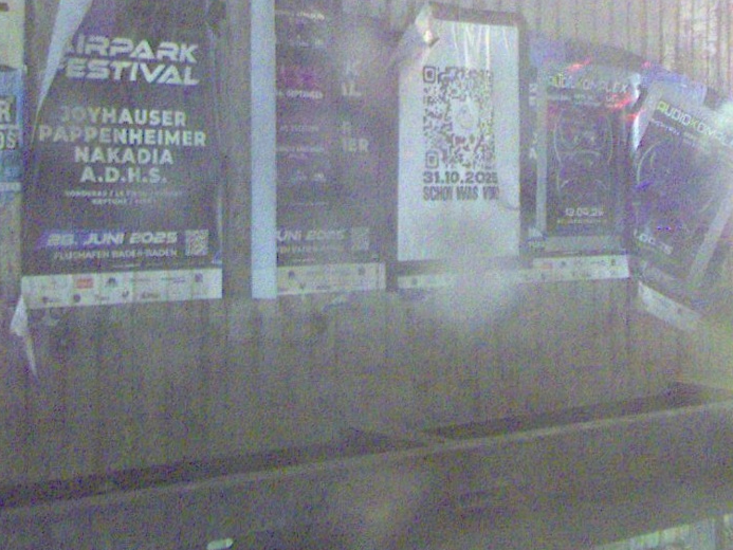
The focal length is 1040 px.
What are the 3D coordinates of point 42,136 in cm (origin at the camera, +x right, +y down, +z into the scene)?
(-84, -34, 262)

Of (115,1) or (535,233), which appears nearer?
(115,1)

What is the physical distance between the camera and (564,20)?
12.7 feet

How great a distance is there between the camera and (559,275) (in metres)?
3.90

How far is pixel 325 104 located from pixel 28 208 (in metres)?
1.01

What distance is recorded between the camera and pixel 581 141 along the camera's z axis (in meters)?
3.94

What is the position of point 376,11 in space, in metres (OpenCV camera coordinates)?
(0.03, -0.81, 3.30)

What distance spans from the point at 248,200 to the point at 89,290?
1.72ft

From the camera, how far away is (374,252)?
3332mm

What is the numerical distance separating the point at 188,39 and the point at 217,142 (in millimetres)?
295

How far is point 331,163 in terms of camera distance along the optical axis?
3.20m

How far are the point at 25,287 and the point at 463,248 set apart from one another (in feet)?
5.02

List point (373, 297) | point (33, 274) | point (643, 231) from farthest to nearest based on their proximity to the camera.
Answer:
point (643, 231) → point (373, 297) → point (33, 274)

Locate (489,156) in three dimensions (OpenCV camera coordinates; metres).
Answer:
(0.41, -0.40, 3.64)

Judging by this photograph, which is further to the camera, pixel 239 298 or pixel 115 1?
pixel 239 298

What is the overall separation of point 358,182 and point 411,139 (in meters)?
0.27

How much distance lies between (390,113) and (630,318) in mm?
1395

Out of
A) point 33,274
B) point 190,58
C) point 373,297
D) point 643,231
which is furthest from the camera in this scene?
point 643,231

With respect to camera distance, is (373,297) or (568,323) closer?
(373,297)

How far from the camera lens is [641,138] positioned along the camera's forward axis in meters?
4.02

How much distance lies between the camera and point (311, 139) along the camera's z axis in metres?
3.18

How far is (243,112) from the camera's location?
117 inches

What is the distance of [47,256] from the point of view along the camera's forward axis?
264cm
